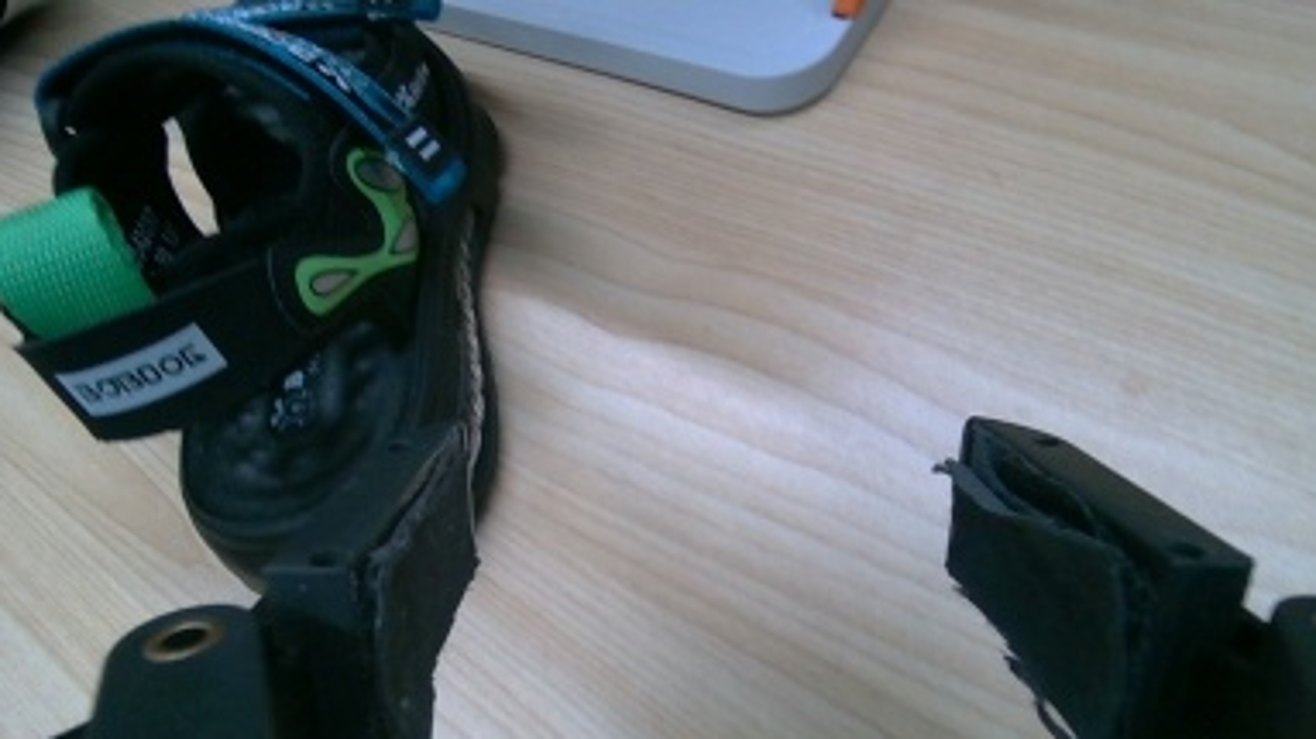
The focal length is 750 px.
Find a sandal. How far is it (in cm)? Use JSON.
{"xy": [276, 335], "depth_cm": 13.2}
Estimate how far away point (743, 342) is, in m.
0.19
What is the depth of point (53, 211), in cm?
11.2
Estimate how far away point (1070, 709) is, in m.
0.08
